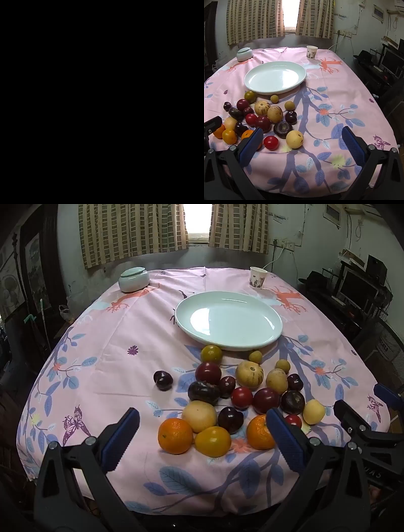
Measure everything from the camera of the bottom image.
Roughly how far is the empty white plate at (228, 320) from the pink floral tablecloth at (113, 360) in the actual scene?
11.1 inches.
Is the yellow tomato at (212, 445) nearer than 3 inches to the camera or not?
No.
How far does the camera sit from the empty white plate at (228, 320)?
14.6 inches.
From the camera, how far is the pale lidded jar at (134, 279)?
20.1 inches.
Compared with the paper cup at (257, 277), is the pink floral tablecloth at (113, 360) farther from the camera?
No.
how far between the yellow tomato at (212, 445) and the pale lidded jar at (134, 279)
24.5 inches.
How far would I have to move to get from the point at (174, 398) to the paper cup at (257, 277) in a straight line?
21.4 inches.
